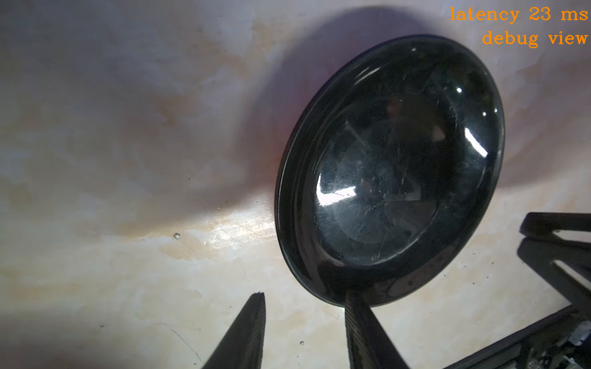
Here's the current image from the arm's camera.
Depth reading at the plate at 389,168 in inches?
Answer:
5.1
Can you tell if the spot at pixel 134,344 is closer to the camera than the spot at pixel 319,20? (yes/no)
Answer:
No
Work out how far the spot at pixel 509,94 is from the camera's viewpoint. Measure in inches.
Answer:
6.0
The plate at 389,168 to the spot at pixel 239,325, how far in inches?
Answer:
4.1
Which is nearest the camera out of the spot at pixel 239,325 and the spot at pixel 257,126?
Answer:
spot at pixel 239,325
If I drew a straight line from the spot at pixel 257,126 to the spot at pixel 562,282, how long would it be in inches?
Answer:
7.5
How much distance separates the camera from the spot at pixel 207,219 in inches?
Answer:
5.0
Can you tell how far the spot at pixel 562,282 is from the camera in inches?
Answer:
4.9
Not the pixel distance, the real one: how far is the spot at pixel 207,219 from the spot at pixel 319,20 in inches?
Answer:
4.5
